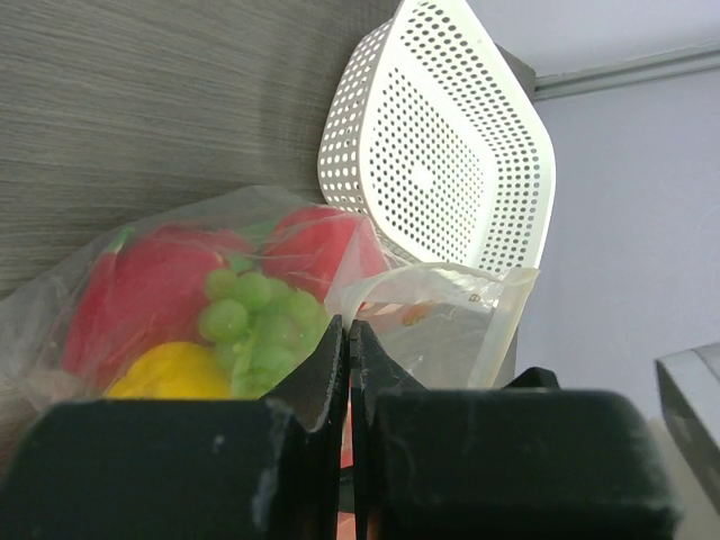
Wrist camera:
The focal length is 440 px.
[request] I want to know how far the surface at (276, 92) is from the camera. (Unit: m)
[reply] 0.372
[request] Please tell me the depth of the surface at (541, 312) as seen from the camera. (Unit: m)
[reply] 0.772
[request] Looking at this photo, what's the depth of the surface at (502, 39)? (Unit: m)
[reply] 0.610
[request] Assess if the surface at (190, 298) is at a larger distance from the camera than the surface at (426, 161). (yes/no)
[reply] No
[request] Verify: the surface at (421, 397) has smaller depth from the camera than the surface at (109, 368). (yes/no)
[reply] Yes
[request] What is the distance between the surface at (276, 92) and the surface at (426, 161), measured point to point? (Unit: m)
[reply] 0.211
